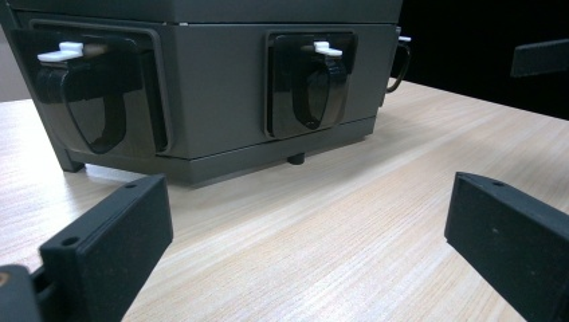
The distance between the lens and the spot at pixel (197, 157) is 8 inches.
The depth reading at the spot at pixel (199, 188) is 9 inches.
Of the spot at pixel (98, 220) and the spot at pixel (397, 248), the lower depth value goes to the spot at pixel (98, 220).
